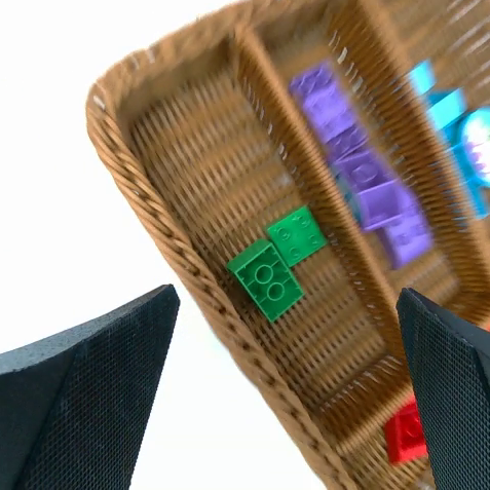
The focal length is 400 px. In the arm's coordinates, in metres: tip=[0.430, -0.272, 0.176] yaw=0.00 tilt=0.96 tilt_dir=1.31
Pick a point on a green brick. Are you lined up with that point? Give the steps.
Green brick: at (260, 269)
Where the gripper would land if it went straight down: (226, 277)
Error right in the picture ≈ 0.021 m
Error up in the picture ≈ 0.006 m
Picture right, in the arm's axes = (cos(yaw), sin(yaw)) = (cos(0.00), sin(0.00)) = (1.000, 0.000)
Picture up, in the arm's axes = (-sin(yaw), cos(yaw)) = (0.000, 1.000)
Move = error right · picture right + error up · picture up = 0.021 · (1.000, 0.000) + 0.006 · (0.000, 1.000) = (0.021, 0.006) m
Target = tip + move = (0.430, -0.272) + (0.021, 0.006) = (0.451, -0.266) m
Length of the move = √(0.021² + 0.006²) = 0.022 m
Lined up (within 0.02 m)? 0.022 ≥ 0.02, so no
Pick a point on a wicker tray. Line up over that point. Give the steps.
Wicker tray: at (198, 130)
Where the gripper would land if it went straight down: (226, 277)
Error right in the picture ≈ -0.021 m
Error up in the picture ≈ 0.099 m
Picture right, in the arm's axes = (cos(yaw), sin(yaw)) = (cos(0.00), sin(0.00)) = (1.000, 0.000)
Picture up, in the arm's axes = (-sin(yaw), cos(yaw)) = (0.000, 1.000)
Move = error right · picture right + error up · picture up = -0.021 · (1.000, 0.000) + 0.099 · (0.000, 1.000) = (-0.021, 0.099) m
Target = tip + move = (0.430, -0.272) + (-0.021, 0.099) = (0.409, -0.173) m
Length of the move = √((-0.021)² + 0.099²) = 0.101 m
Already lined up (within 0.02 m)? 0.101 ≥ 0.02, so no
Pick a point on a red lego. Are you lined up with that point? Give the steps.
Red lego: at (404, 436)
Where the gripper would land if it went straight down: (226, 277)
Error right in the picture ≈ 0.136 m
Error up in the picture ≈ -0.122 m
Picture right, in the arm's axes = (cos(yaw), sin(yaw)) = (cos(0.00), sin(0.00)) = (1.000, 0.000)
Picture up, in the arm's axes = (-sin(yaw), cos(yaw)) = (0.000, 1.000)
Move = error right · picture right + error up · picture up = 0.136 · (1.000, 0.000) + (-0.122) · (0.000, 1.000) = (0.136, -0.122) m
Target = tip + move = (0.430, -0.272) + (0.136, -0.122) = (0.566, -0.394) m
Length of the move = √(0.136² + (-0.122)²) = 0.183 m
Lined up (within 0.02 m)? 0.183 ≥ 0.02, so no
